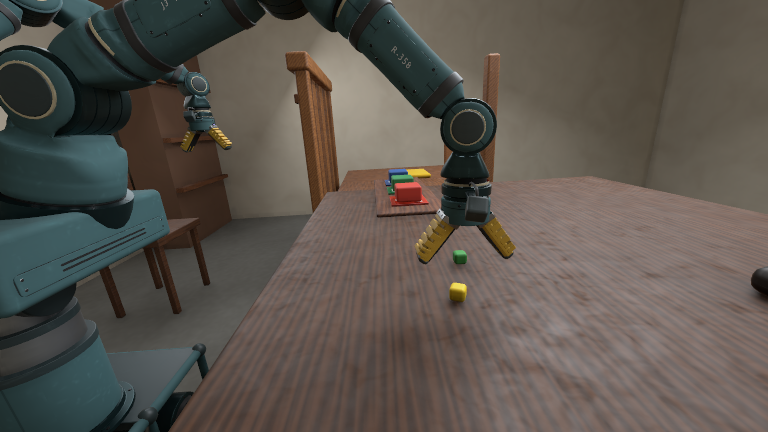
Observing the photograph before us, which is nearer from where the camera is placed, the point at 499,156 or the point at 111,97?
the point at 111,97

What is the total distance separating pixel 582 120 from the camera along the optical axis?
361.4 centimetres

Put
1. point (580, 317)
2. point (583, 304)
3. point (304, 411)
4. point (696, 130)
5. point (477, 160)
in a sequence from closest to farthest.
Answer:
point (304, 411) < point (477, 160) < point (580, 317) < point (583, 304) < point (696, 130)

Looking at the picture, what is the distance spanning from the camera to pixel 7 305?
1.124 feet

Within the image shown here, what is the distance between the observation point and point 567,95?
11.548 feet

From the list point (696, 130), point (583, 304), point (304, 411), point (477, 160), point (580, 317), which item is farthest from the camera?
point (696, 130)

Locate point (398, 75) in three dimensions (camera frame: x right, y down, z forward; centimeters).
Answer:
(1.9, -18.3, 38.0)

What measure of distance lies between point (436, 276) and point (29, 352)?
69.1 cm

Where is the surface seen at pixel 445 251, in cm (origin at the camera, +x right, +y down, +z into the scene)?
(14.1, 8.2, 67.1)

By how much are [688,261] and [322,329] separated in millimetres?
701

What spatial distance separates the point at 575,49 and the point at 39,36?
4873mm

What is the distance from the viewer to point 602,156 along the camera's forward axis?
3757 mm

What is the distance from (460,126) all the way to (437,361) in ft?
0.963

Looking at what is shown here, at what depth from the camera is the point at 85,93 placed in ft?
1.324

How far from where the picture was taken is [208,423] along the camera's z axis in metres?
0.298

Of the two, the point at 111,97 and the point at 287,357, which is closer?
the point at 287,357

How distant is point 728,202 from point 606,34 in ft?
7.242

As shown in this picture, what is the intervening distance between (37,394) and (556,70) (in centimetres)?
441.8

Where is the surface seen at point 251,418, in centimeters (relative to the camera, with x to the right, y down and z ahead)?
(-13.7, 20.9, 30.1)

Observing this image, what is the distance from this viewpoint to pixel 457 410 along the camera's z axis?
298 millimetres

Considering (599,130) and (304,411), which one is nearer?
(304,411)

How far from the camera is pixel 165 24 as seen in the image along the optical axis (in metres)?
0.383

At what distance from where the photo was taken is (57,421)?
19.81 inches
